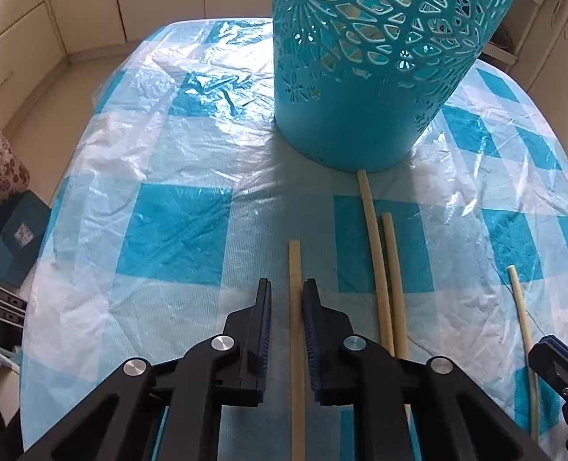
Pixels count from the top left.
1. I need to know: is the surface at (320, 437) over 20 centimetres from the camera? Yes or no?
no
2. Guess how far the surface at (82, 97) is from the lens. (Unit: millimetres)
823
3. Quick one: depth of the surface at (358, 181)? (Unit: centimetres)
16.6
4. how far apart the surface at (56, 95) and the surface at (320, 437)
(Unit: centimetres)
139.0
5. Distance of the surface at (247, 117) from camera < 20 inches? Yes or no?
yes
